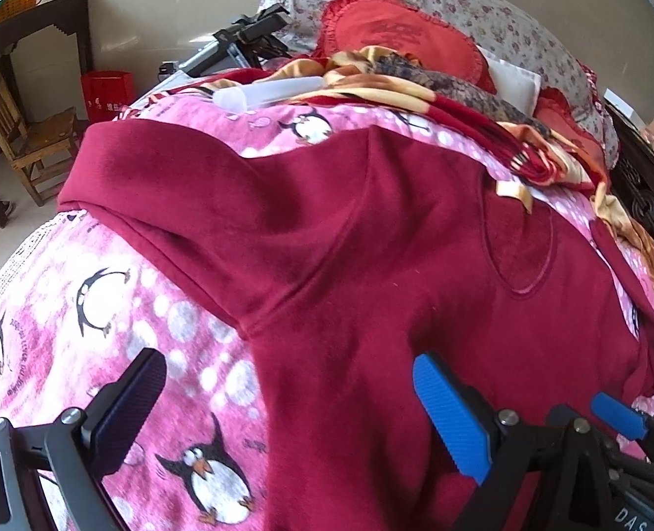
How far from the camera would you say point (528, 362) is? I need it in inches. Leave out the unit.
8.0
Do you have the bedspread in sight? Answer yes or no.
yes
I need to know if point (456, 349) is closer than 3.4 inches to the camera. Answer yes or no.
no
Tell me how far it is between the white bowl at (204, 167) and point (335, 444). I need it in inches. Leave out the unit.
can't see any white bowl
